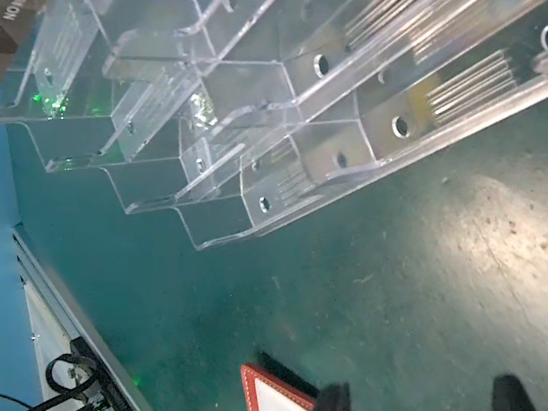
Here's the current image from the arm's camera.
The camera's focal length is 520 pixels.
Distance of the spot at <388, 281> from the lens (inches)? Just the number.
7.7
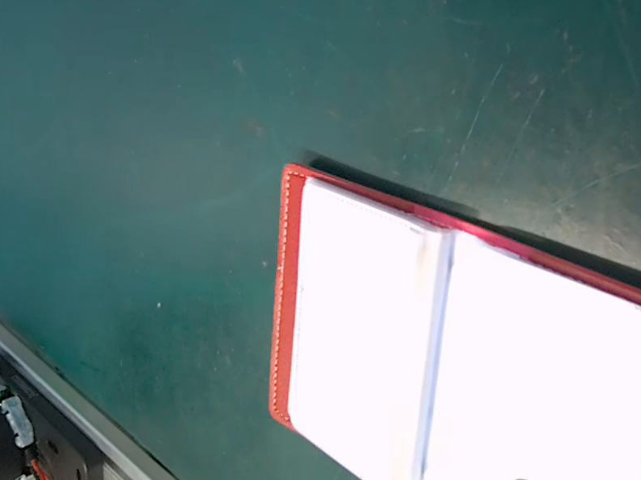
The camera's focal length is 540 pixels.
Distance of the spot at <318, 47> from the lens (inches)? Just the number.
7.8
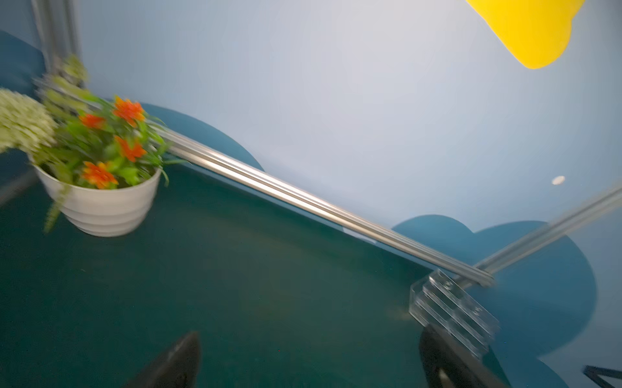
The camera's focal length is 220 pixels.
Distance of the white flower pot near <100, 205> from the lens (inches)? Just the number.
10.6
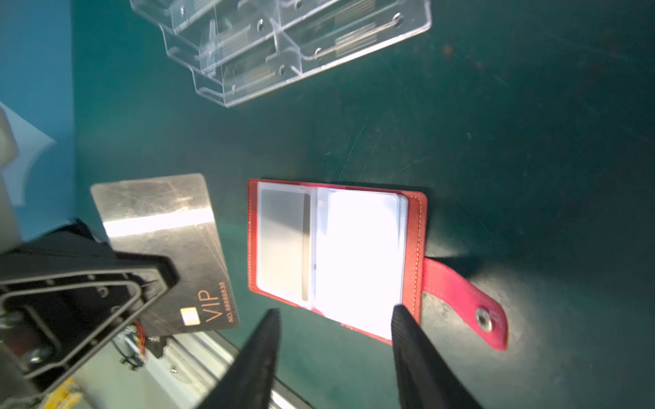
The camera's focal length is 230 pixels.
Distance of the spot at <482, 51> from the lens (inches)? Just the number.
5.2
